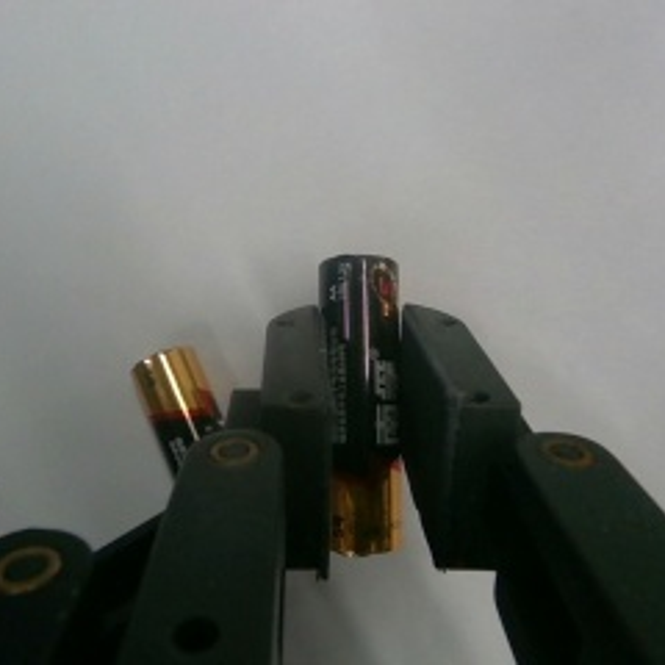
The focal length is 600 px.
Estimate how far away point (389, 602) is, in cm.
12.3
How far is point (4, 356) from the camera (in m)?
0.139
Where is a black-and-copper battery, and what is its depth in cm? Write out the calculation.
Position in the image: (173, 383)
Endpoints: (151, 419), (212, 393)
Span in pixels = sqrt((212 - 151)**2 + (419 - 393)**2) = 66 px
Physical span ~ 1.4 cm
Distance from the camera = focal length * physical span / span in pixels = 600 * 1.4 / 66 = 12.7 cm
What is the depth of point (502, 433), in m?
0.074
